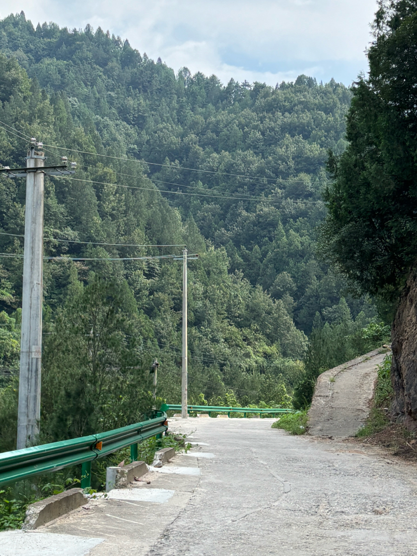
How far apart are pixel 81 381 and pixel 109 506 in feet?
24.1

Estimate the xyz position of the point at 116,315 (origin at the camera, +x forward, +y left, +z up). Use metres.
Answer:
(18.32, 1.95, -0.78)

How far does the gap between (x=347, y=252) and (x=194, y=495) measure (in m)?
17.2

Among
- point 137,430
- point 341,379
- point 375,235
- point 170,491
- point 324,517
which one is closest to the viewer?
point 324,517

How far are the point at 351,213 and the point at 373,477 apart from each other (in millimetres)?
13299

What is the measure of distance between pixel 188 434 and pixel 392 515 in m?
18.4

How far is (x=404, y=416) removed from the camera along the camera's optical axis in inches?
1068

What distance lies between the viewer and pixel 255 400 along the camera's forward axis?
77.2 metres

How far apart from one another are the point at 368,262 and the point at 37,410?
40.0 ft

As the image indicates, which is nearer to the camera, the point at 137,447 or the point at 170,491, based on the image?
the point at 170,491

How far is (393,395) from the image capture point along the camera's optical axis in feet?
101

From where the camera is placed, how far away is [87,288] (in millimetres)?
18536

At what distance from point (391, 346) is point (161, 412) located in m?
11.6

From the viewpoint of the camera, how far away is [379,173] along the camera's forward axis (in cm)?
2476

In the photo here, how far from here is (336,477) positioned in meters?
14.6

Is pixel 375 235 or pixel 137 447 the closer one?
pixel 137 447

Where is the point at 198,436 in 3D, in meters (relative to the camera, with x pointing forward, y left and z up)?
(28.05, 0.38, -4.92)

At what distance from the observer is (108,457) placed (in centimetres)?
1464

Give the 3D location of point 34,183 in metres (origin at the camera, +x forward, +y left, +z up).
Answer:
(22.50, 4.56, 2.47)

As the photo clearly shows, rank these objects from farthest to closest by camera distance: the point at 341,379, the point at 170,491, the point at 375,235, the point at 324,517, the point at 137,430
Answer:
1. the point at 341,379
2. the point at 375,235
3. the point at 137,430
4. the point at 170,491
5. the point at 324,517

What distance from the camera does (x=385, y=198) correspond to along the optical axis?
83.0 ft

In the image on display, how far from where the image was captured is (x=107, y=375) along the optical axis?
17.5 meters

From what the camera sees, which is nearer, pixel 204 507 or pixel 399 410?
pixel 204 507
